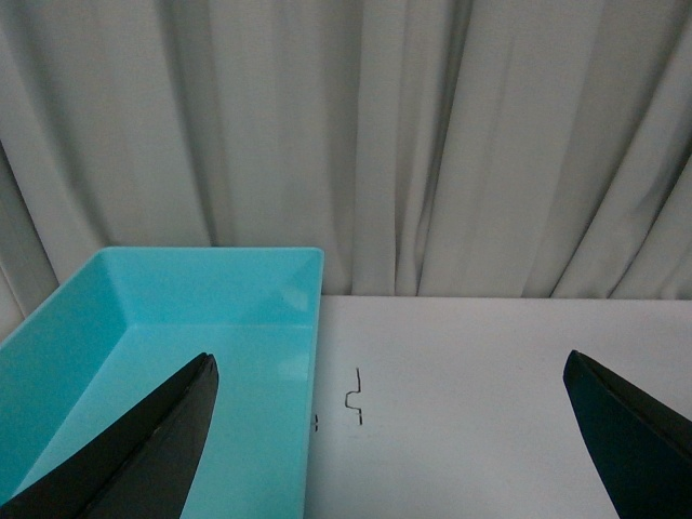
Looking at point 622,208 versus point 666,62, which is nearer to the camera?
point 666,62

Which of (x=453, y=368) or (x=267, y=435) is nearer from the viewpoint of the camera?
(x=267, y=435)

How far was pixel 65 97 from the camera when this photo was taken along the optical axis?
425 mm

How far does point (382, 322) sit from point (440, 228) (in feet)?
0.426

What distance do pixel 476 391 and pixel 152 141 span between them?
0.410 m

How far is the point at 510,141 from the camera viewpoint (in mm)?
429

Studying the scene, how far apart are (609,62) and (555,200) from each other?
0.144 meters

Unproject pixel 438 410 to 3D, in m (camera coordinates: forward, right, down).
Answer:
(0.406, 0.088, 0.136)

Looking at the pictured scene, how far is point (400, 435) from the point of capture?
0.382m

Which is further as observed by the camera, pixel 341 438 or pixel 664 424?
pixel 341 438

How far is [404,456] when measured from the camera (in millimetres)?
365

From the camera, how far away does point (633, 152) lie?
43.8cm

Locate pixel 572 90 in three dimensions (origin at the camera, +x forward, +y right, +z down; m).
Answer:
(0.402, 0.213, -0.165)

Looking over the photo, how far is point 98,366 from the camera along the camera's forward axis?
1.468 ft

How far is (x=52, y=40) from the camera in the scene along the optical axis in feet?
1.305

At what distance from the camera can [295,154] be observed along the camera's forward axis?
0.450 metres

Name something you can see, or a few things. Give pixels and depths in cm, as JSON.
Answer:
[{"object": "turquoise bin", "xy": [130, 357], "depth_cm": 46.2}]

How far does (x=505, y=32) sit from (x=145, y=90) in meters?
0.332
